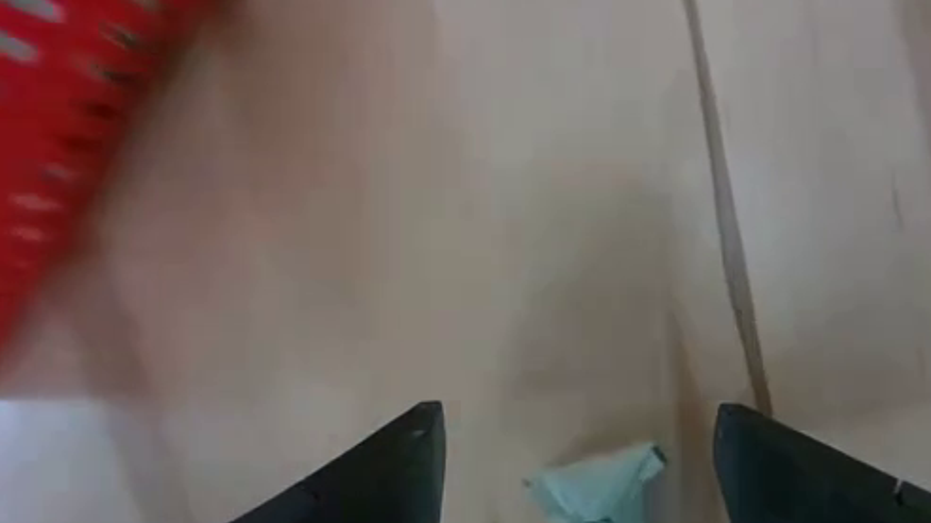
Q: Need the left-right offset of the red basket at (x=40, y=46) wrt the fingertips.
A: Best guess: 8.0 cm left.
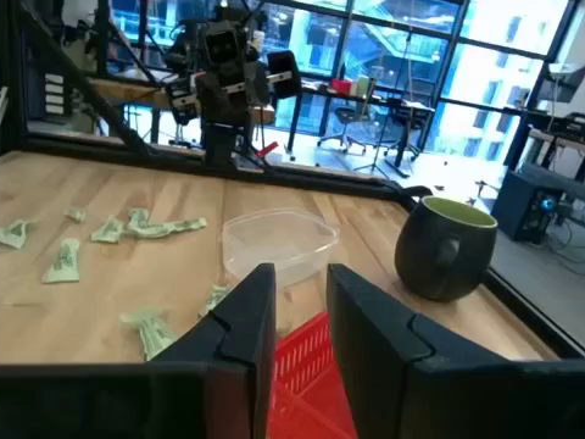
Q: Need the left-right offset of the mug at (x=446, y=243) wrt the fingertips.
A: Best guess: 16.7 cm right.
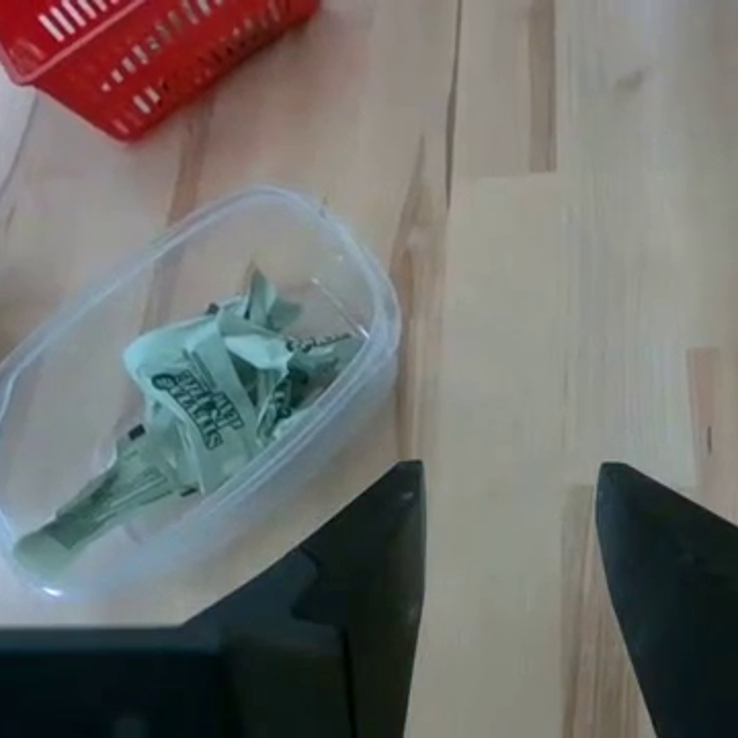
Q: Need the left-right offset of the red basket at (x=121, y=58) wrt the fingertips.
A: Best guess: 15.5 cm left.
